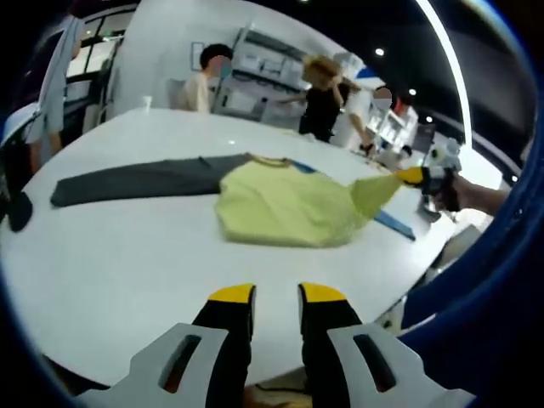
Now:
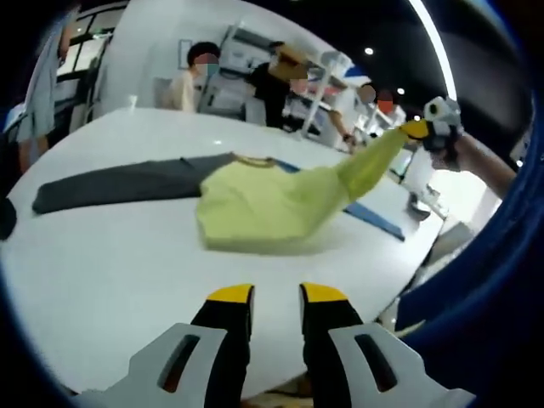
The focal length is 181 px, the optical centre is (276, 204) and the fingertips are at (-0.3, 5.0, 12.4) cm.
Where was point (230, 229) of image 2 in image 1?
[249, 224]
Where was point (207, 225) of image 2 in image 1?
[228, 220]
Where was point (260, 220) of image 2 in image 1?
[278, 217]
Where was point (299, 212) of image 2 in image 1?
[315, 210]
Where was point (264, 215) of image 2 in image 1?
[281, 212]
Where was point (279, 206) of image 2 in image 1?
[296, 205]
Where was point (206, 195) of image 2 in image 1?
[225, 193]
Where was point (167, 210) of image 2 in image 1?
[186, 205]
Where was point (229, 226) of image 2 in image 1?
[248, 221]
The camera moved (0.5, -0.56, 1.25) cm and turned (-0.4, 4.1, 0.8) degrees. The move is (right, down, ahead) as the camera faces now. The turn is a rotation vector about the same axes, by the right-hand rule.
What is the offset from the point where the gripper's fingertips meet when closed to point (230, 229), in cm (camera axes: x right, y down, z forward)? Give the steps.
In image 1: (249, 224)
Lens distortion: small
Without the rotation = (249, 224) rotated by (0.4, -4.1, -0.8) degrees = (236, 223)
Shift in x = 236 - 230 = 6 px, too small to triangulate
Depth ~ 22.3 cm
Right of the camera = (x - centre x) * depth / focal length = (230 - 276) * 22.3 / 181 = -5.7 cm
Down from the camera = (y - centre y) * depth / focal length = (229 - 204) * 22.3 / 181 = 3.1 cm
Offset = (right, down, depth) - fingertips = (-5.7, 3.1, 22.3) - (-0.3, 5.0, 12.4) = (-5.4, -1.9, 9.9) cm
Is that point where the fingertips would close? no
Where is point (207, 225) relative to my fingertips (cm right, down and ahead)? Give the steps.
In image 1: (228, 220)
Lens distortion: small
Without the rotation = (228, 220) rotated by (0.4, -4.1, -0.8) degrees = (214, 220)
Shift in x = 214 - 207 = 7 px, too small to triangulate
Depth ~ 21.2 cm
Right of the camera ~ -8.5 cm
Down from the camera ~ 2.6 cm
Offset = (right, down, depth) - fingertips = (-8.5, 2.6, 21.2) - (-0.3, 5.0, 12.4) = (-8.2, -2.4, 8.8) cm
Is that point where the fingertips would close? no
